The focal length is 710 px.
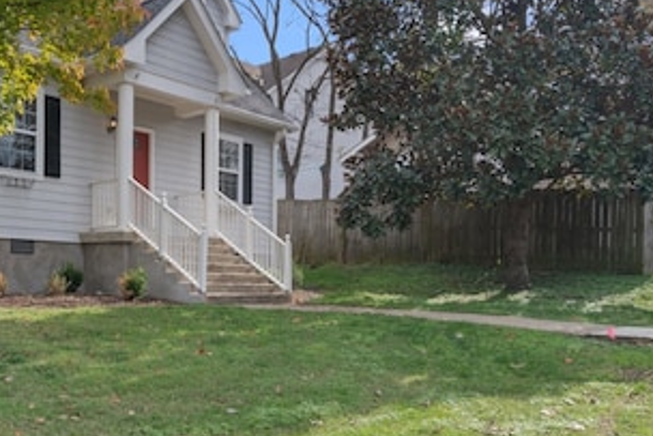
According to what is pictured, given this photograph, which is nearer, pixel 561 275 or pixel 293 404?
pixel 293 404

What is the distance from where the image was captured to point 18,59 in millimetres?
8785

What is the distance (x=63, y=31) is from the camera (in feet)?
27.5

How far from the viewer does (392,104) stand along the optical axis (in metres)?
13.3

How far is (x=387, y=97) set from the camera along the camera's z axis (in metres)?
13.4

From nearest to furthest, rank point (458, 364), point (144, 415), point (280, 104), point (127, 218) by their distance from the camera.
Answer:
point (144, 415), point (458, 364), point (127, 218), point (280, 104)

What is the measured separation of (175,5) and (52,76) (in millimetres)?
4002

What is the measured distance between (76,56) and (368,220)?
257 inches

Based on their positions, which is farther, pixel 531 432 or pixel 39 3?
pixel 39 3

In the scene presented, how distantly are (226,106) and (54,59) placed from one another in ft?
16.5

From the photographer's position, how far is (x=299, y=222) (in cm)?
1943

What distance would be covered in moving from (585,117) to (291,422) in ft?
28.8

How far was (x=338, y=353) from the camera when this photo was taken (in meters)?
7.29

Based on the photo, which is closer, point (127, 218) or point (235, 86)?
point (127, 218)

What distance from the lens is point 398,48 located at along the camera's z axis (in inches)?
523

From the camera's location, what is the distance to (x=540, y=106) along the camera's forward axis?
1215 cm

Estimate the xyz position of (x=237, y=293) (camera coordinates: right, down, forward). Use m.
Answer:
(-1.47, 1.23, 11.44)

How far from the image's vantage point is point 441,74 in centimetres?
1254

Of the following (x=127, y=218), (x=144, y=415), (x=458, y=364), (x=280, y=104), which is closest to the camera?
(x=144, y=415)

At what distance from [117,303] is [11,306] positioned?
1.58 m

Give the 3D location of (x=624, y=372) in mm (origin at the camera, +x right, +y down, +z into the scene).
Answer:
(2760, 1509, 7319)

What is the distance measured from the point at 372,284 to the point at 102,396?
9.88 m

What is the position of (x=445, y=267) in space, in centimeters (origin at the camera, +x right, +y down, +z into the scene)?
(250, 114, 1636)
